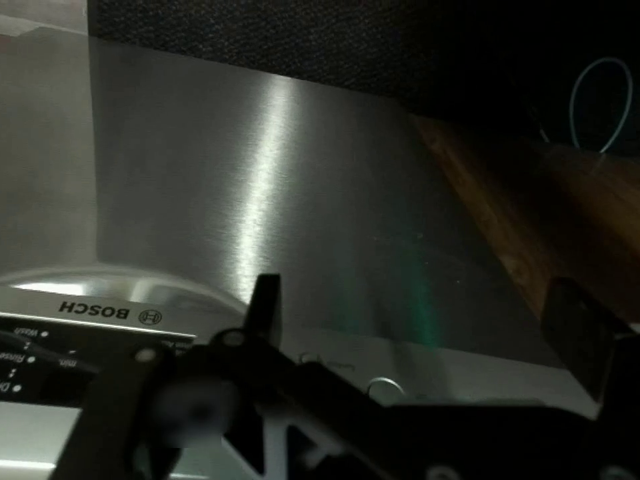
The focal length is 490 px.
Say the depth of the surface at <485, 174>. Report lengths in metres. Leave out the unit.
0.682
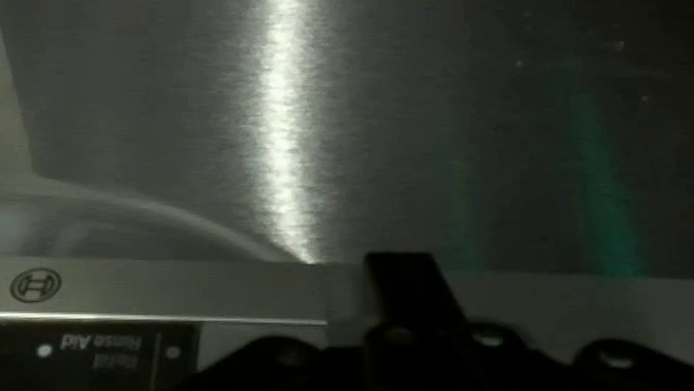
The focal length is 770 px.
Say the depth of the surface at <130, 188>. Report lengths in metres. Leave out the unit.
0.236
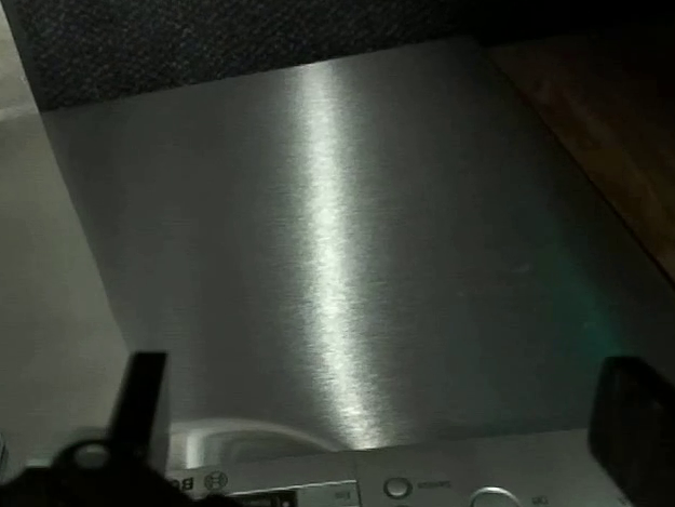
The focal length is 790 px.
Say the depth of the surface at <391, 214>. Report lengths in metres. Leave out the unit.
0.625
